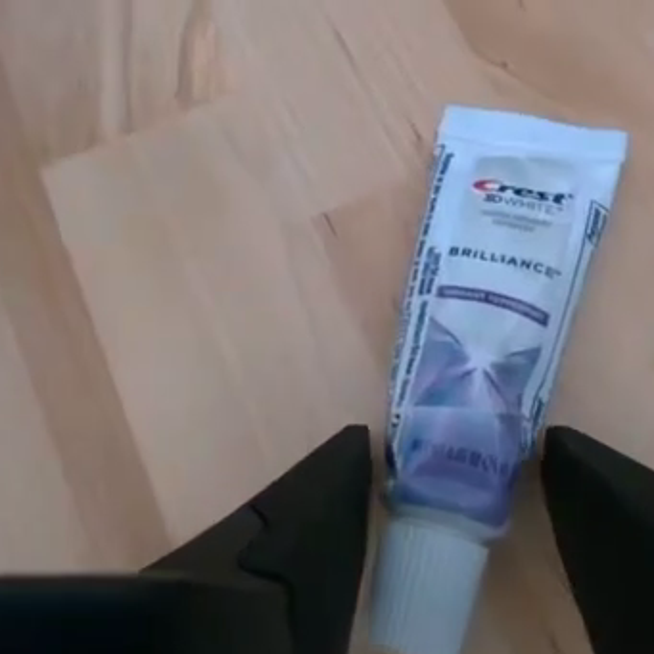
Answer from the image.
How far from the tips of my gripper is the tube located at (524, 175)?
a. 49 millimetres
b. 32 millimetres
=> a
